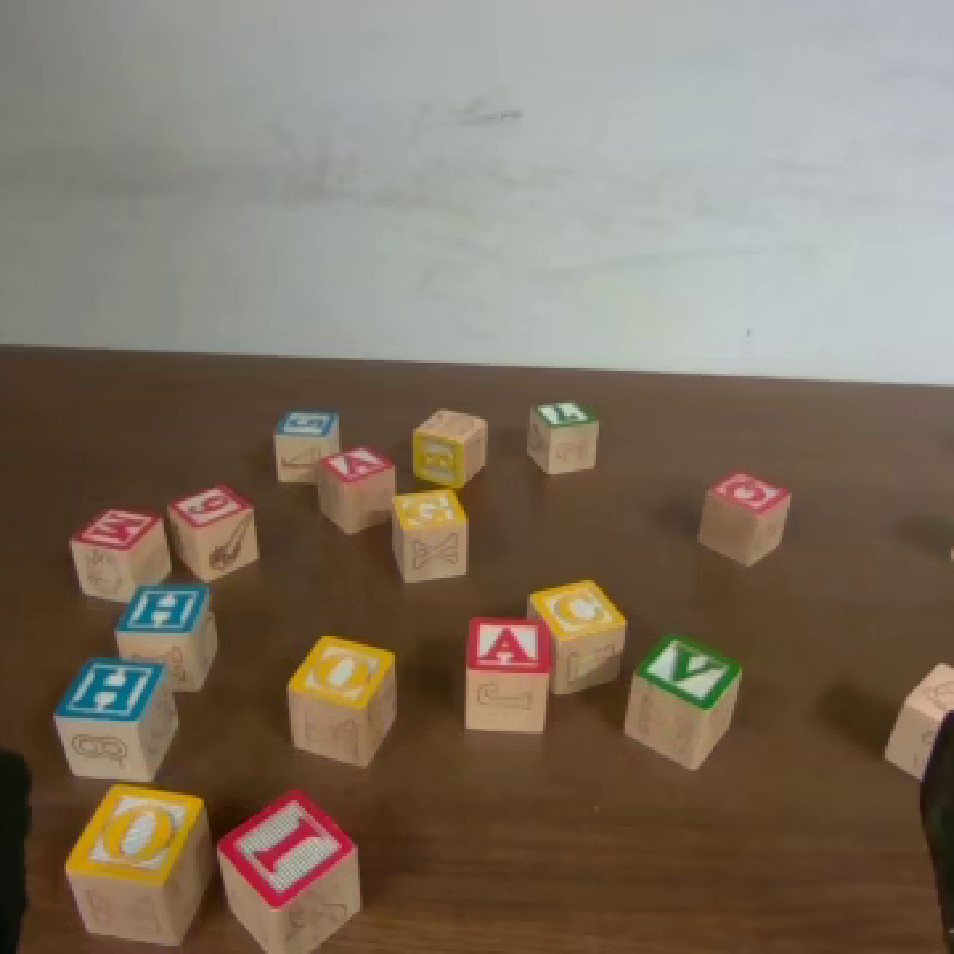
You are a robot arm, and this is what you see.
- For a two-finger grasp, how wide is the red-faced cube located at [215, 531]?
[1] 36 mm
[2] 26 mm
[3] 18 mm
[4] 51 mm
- [1] 36 mm
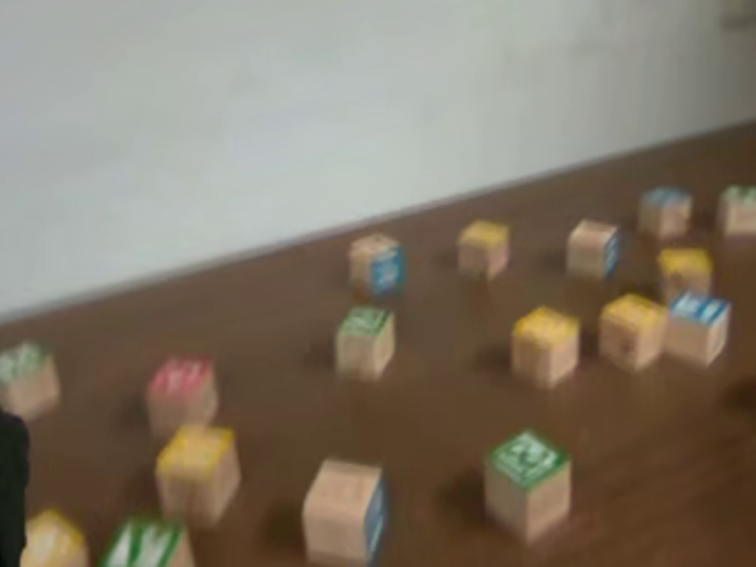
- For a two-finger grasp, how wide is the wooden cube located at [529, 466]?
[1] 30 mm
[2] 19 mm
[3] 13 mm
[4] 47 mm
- [4] 47 mm
